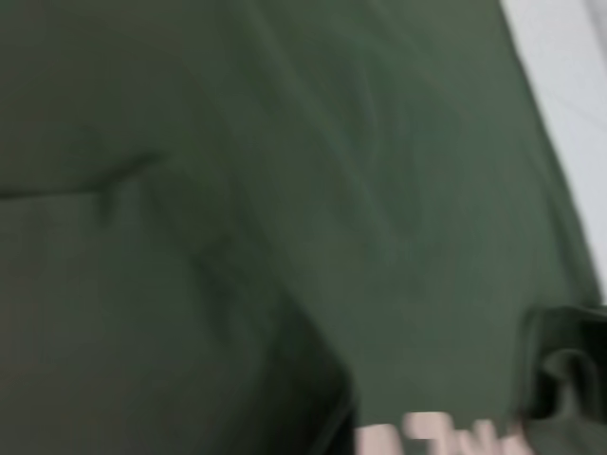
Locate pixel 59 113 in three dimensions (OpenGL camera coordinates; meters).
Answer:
(-0.080, 0.040, -0.196)

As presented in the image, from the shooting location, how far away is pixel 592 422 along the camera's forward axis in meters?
0.36

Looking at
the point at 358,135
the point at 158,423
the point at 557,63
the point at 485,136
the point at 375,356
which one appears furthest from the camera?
the point at 557,63

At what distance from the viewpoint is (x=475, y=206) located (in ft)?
1.26

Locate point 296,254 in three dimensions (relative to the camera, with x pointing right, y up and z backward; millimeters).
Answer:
(0, -10, -251)

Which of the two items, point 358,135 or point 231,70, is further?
point 358,135

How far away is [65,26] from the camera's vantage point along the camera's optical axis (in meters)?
0.21

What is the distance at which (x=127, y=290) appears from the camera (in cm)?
18.9

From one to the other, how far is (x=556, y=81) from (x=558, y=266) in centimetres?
26.3

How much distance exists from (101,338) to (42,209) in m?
0.04

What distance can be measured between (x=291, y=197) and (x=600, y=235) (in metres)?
0.40

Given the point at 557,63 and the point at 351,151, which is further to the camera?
the point at 557,63

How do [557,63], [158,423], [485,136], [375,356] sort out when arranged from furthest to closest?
[557,63] → [485,136] → [375,356] → [158,423]

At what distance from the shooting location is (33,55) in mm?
197

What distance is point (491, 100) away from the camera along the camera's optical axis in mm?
469

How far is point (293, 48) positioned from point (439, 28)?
0.19 m

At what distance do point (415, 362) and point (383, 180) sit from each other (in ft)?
0.33

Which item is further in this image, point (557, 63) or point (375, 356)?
point (557, 63)

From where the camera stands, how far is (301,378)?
22.7 cm

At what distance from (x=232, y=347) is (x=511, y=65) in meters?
0.43

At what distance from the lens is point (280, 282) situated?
0.24m

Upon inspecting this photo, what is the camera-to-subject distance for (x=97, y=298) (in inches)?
7.14

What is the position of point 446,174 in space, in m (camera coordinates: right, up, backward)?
(0.096, 0.036, -0.372)
